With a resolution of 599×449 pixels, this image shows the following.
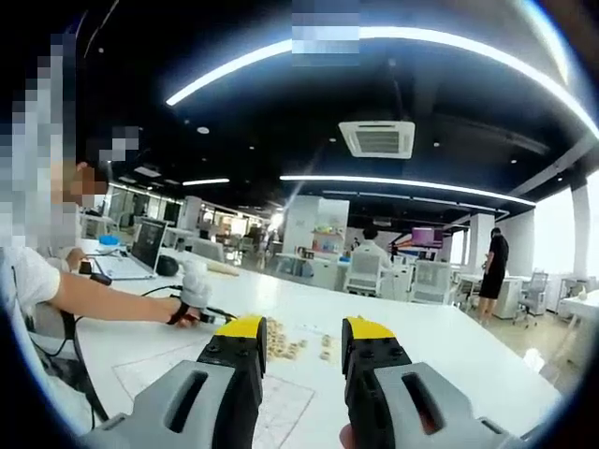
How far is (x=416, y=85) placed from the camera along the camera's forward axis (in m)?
1.563

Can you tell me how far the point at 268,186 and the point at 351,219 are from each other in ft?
7.947

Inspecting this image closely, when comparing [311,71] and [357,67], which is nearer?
[357,67]

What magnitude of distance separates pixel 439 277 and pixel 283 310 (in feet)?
8.175

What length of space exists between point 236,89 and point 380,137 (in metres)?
2.147

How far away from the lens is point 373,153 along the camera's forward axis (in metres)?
2.987

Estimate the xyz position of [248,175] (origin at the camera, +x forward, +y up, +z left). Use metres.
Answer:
(4.690, 1.334, 1.385)

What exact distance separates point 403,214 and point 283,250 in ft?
11.909

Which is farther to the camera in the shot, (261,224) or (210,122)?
(261,224)

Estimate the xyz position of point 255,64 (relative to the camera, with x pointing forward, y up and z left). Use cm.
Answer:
(164.8, 192.8, 56.8)

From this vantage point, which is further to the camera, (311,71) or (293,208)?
(293,208)

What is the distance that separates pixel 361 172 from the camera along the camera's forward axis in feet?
13.315

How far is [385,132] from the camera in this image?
7.692 feet

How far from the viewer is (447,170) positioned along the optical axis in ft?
10.314

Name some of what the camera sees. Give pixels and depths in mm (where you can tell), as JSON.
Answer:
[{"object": "laptop", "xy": [141, 253], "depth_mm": 706}, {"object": "chessboard sheet", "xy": [281, 407]}]

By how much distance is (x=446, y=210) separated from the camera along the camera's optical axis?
199.74 inches

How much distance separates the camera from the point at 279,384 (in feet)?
0.903

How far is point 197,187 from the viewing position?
484.7cm
